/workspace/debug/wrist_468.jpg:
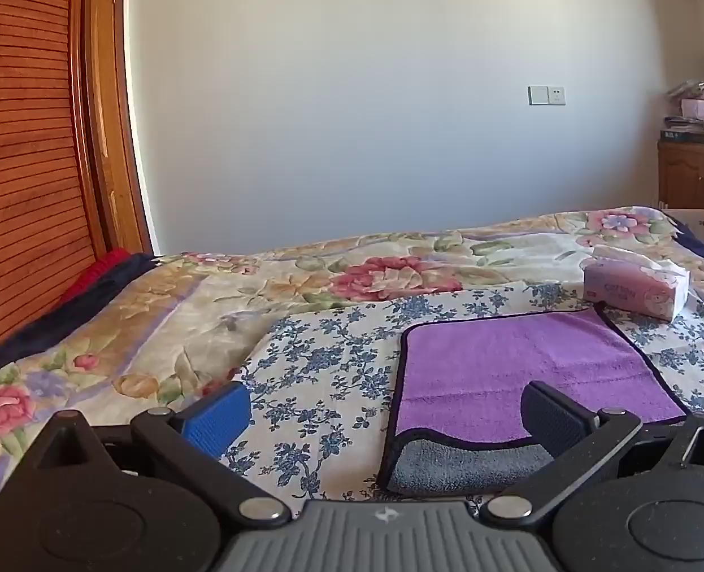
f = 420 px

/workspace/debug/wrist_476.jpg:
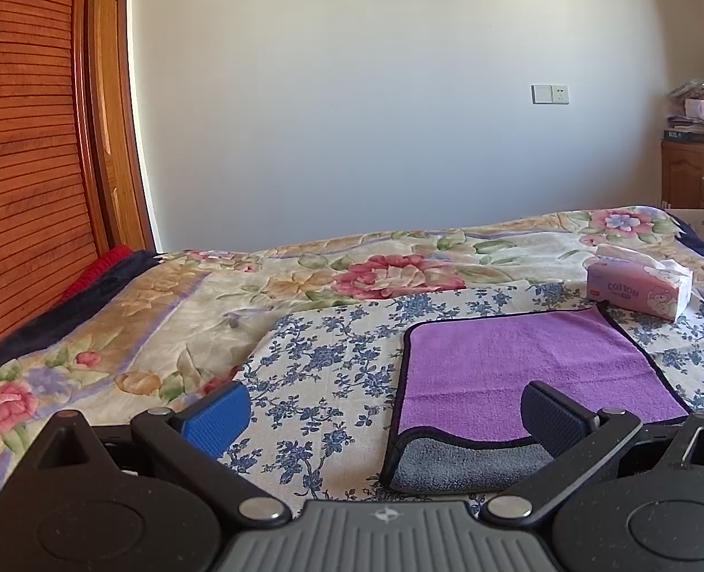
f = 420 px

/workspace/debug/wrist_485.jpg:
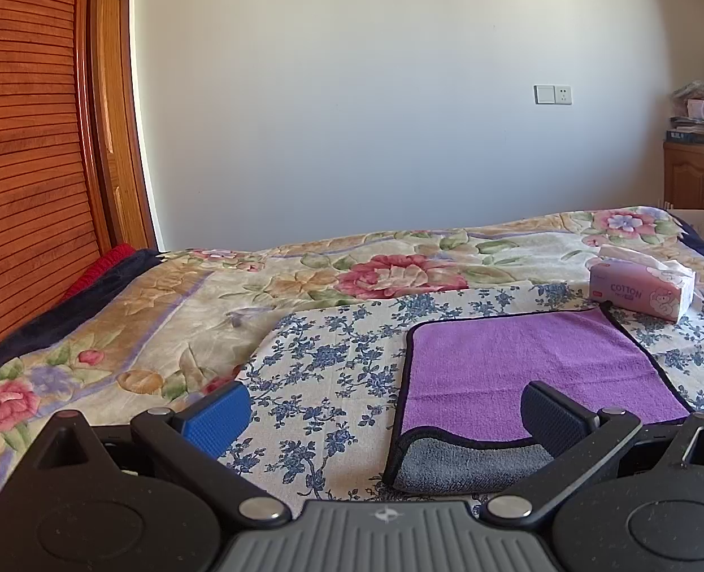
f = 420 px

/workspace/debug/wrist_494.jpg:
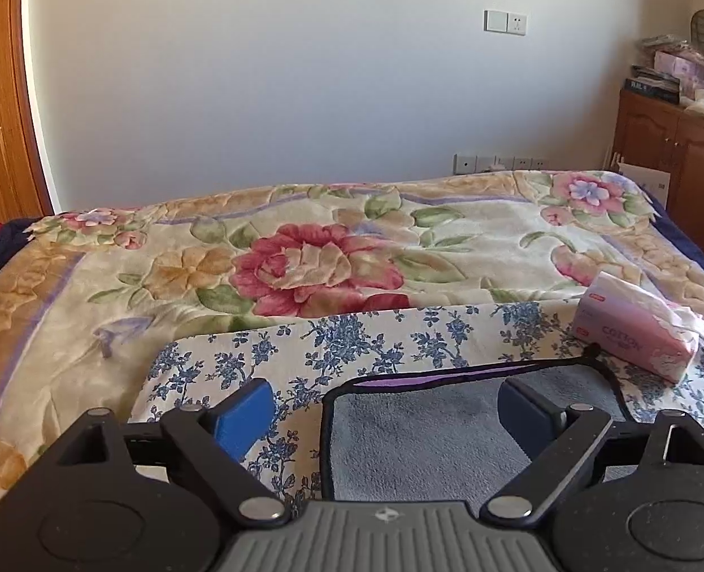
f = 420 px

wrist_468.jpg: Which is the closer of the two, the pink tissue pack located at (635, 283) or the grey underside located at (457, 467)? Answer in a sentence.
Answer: Between the grey underside located at (457, 467) and the pink tissue pack located at (635, 283), the nearer to the camera turns out to be the grey underside.
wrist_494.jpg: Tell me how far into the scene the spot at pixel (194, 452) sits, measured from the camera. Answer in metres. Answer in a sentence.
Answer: As far as I can tell, the spot at pixel (194, 452) is 0.079 metres from the camera.
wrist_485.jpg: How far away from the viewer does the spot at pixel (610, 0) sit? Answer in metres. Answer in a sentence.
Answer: Seen from the camera, the spot at pixel (610, 0) lies at a depth of 1.359 metres.
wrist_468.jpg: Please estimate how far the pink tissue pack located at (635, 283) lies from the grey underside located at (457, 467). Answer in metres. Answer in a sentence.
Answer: Taking depth into account, the pink tissue pack located at (635, 283) and the grey underside located at (457, 467) are 0.411 metres apart.
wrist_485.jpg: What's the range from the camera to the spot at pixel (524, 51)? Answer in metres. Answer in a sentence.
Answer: In camera coordinates, the spot at pixel (524, 51) has a depth of 1.538 metres.
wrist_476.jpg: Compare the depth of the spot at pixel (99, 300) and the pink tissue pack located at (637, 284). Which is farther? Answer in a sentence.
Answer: Checking the spot at pixel (99, 300) against the pink tissue pack located at (637, 284), the farther from the camera turns out to be the spot at pixel (99, 300).
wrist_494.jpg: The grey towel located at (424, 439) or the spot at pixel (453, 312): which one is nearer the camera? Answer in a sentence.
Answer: Looking at the grey towel located at (424, 439) and the spot at pixel (453, 312), the camera sits closer to the grey towel located at (424, 439).
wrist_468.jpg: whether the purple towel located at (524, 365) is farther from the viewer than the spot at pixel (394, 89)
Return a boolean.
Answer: false
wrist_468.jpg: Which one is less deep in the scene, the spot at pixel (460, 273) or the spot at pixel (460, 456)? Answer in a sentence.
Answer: From the camera's viewpoint, the closer of the spot at pixel (460, 273) and the spot at pixel (460, 456) is the spot at pixel (460, 456).
